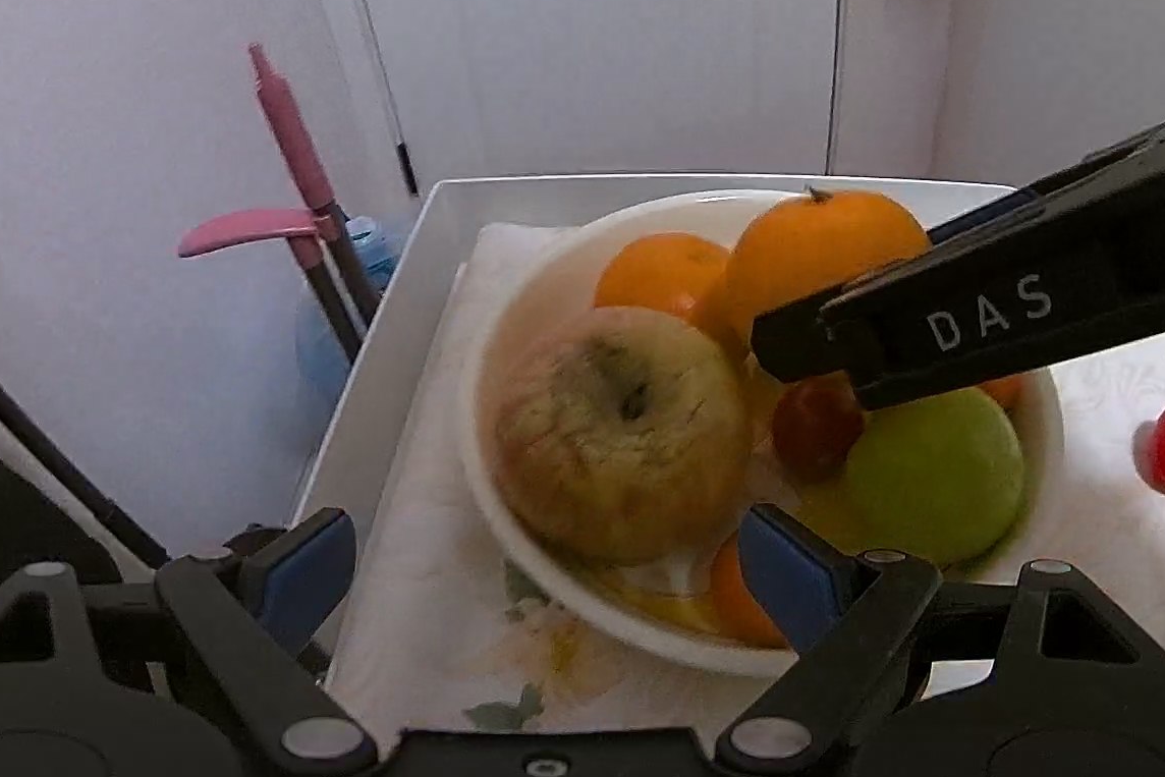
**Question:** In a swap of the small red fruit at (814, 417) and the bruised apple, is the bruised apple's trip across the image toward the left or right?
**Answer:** Right

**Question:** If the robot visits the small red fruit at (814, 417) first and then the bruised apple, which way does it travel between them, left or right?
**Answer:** Left

